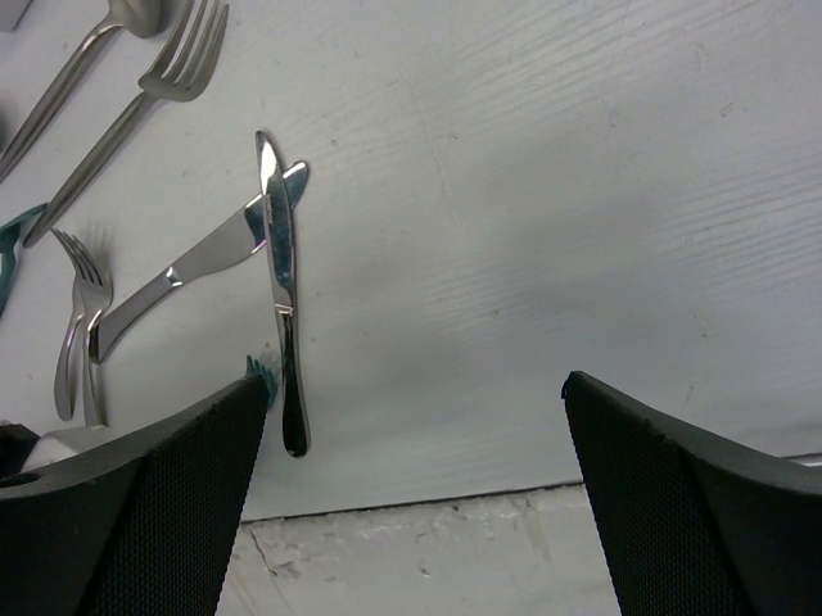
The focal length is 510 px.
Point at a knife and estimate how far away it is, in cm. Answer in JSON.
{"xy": [272, 182], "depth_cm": 25.6}
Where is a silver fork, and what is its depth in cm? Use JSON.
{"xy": [177, 84], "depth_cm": 25.5}
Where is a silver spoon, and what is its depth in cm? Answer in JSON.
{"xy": [84, 57], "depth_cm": 26.9}
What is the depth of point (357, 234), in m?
0.250
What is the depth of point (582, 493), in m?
0.251
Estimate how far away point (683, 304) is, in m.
0.210
